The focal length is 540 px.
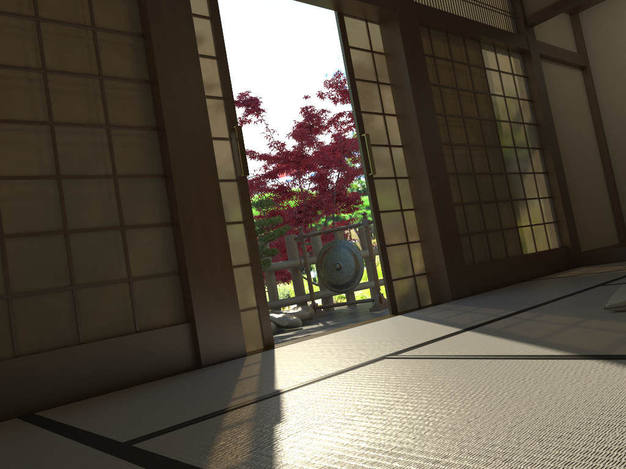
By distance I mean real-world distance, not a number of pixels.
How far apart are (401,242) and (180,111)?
6.38ft

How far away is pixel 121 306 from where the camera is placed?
8.25ft

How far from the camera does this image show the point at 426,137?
4.09m

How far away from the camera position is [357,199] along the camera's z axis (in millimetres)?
8515

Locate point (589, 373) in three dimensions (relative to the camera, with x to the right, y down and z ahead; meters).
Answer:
(0.65, 0.33, 1.27)

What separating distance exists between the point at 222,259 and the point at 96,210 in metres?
0.65

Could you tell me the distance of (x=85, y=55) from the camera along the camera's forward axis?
2.61 metres

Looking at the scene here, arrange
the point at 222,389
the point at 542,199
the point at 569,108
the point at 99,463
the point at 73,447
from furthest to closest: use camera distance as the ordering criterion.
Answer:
the point at 569,108, the point at 542,199, the point at 222,389, the point at 73,447, the point at 99,463

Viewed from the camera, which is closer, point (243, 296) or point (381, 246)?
point (243, 296)

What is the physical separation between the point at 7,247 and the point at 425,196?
9.16ft

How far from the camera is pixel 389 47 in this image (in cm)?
420

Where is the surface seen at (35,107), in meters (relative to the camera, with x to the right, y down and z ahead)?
(-1.24, -0.57, 2.42)

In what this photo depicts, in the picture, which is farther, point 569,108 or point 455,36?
point 569,108

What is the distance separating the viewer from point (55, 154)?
2440 mm

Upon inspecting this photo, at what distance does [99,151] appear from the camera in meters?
2.57

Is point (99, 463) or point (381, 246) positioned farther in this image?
point (381, 246)

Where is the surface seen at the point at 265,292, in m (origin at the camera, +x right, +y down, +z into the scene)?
(-0.28, 0.34, 3.15)

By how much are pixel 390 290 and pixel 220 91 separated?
177 centimetres

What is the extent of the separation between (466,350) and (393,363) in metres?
0.25

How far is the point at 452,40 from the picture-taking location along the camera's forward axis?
4730 millimetres

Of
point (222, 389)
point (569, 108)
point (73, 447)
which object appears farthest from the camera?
point (569, 108)

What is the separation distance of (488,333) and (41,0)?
2.48 m

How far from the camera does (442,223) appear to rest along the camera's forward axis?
4037 mm
